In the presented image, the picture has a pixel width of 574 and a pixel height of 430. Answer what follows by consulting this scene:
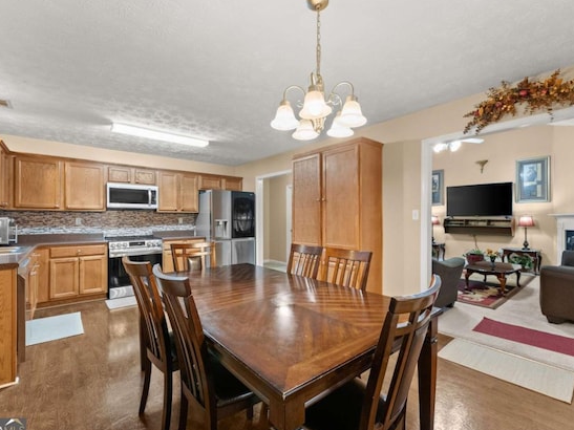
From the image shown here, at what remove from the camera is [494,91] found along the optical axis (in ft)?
8.07

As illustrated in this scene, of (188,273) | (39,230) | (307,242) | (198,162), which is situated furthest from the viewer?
(198,162)

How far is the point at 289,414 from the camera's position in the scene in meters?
0.80

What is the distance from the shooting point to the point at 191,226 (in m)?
5.74

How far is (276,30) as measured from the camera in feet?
5.82

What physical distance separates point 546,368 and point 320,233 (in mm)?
2294

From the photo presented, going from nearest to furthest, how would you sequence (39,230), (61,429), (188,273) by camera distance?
1. (61,429)
2. (188,273)
3. (39,230)

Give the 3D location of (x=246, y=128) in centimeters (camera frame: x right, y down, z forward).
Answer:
(-52, -112, 366)

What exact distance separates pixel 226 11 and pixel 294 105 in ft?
4.48

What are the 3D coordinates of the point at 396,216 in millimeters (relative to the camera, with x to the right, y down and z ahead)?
(1282, 18, 3240)

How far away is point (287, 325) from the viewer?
126cm

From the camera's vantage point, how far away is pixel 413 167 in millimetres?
3102

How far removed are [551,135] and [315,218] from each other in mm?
5526

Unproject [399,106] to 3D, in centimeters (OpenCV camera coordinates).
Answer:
(120, -115, 294)

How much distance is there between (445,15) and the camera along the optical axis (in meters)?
1.61

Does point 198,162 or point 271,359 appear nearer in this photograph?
point 271,359

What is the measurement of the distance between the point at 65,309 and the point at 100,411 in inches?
103

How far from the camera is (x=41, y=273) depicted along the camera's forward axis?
3778 mm

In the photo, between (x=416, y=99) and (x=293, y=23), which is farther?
(x=416, y=99)

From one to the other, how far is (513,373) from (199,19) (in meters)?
3.32

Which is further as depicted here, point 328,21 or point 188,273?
point 188,273

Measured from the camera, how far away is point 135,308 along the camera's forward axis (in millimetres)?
3821

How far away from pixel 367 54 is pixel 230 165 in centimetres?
444
